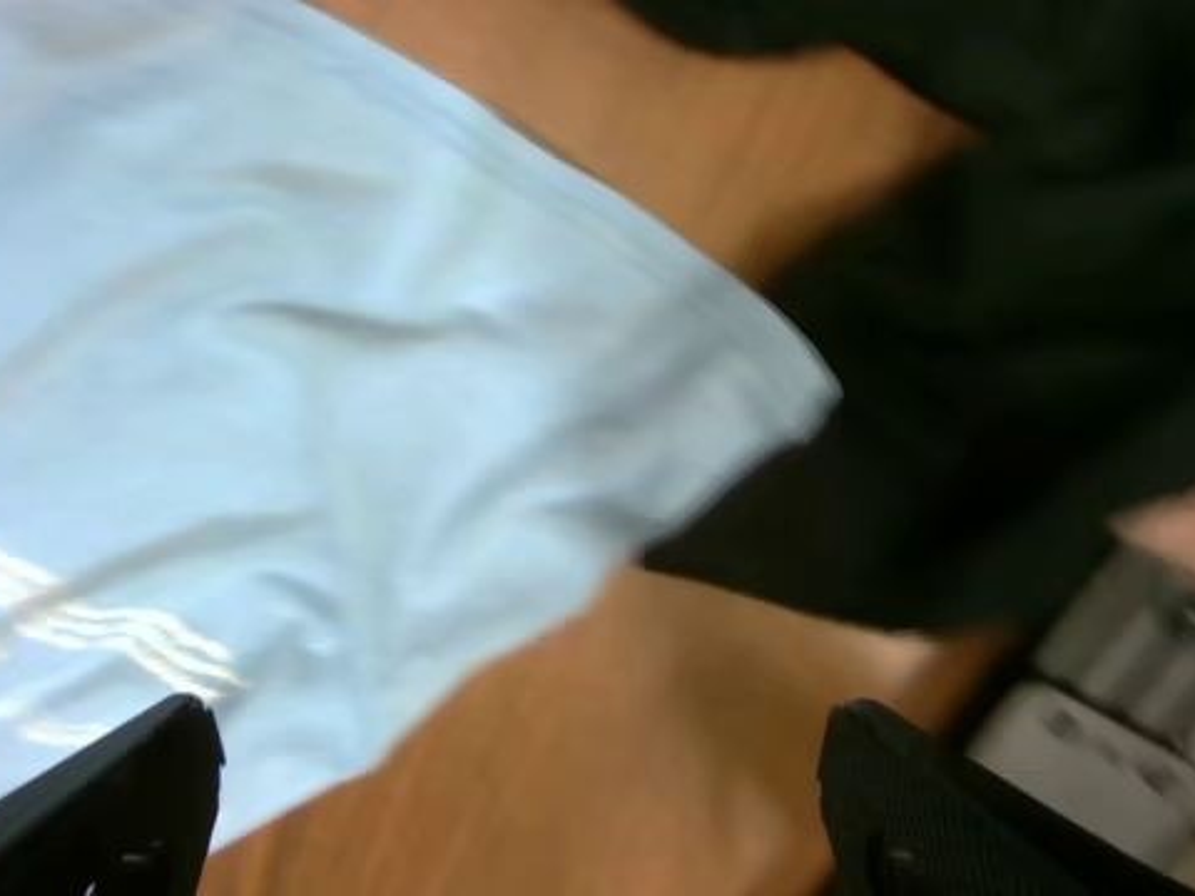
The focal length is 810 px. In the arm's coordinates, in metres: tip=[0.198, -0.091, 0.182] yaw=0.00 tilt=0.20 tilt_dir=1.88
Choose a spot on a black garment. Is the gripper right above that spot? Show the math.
Black garment: at (1059, 314)
Spot straight below the gripper: (555, 413)
Error right in the picture ~ 0.160 m
Error up in the picture ~ 0.037 m
Picture right, in the arm's axes = (cos(yaw), sin(yaw)) = (cos(0.00), sin(0.00)) = (1.000, 0.000)
Picture up, in the arm's axes = (-sin(yaw), cos(yaw)) = (0.000, 1.000)
Move = error right * picture right + error up * picture up = 0.160 * (1.000, 0.000) + 0.037 * (0.000, 1.000) = (0.160, 0.037) m
New position = tip + move = (0.198, -0.091) + (0.160, 0.037) = (0.358, -0.054) m
Length of the move = sqrt(0.160**2 + 0.037**2) = 0.164 m
Lined up (within 0.02 m)? 0.164 >= 0.02, so no
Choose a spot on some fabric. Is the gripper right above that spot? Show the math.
Fabric: at (240, 384)
Spot straight below the gripper: (555, 413)
Error right in the picture ~ -0.113 m
Error up in the picture ~ 0.008 m
Picture right, in the arm's axes = (cos(yaw), sin(yaw)) = (cos(0.00), sin(0.00)) = (1.000, 0.000)
Picture up, in the arm's axes = (-sin(yaw), cos(yaw)) = (0.000, 1.000)
Move = error right * picture right + error up * picture up = -0.113 * (1.000, 0.000) + 0.008 * (0.000, 1.000) = (-0.113, 0.008) m
New position = tip + move = (0.198, -0.091) + (-0.113, 0.008) = (0.085, -0.083) m
Length of the move = sqrt((-0.113)**2 + 0.008**2) = 0.113 m
Lined up (within 0.02 m)? 0.113 >= 0.02, so no
